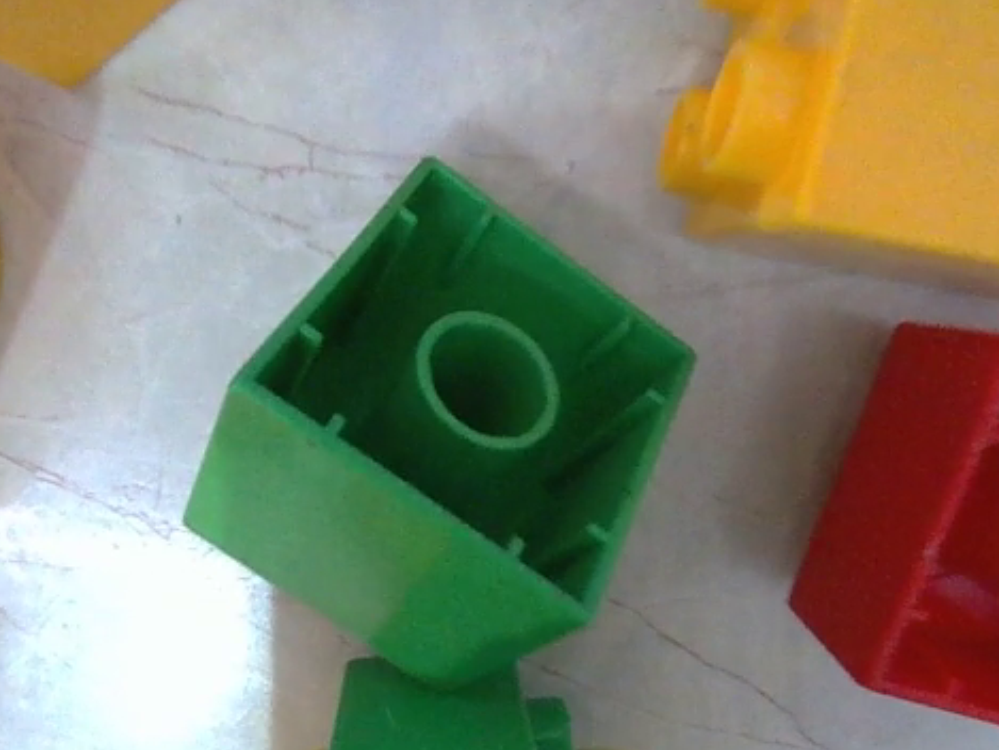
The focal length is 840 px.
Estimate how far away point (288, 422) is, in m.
0.06
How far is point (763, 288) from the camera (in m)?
0.09
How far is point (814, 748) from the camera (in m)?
0.10
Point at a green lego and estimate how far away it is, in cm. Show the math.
Location: (433, 450)
Edges: (326, 613), (582, 270)
Span in the image = √((582 − 326)² + (613 − 270)²) = 428 px
Physical span ≈ 4.0 cm
Depth = focal length × physical span / span in the image = 840 × 4.0 / 428 = 7.9 cm
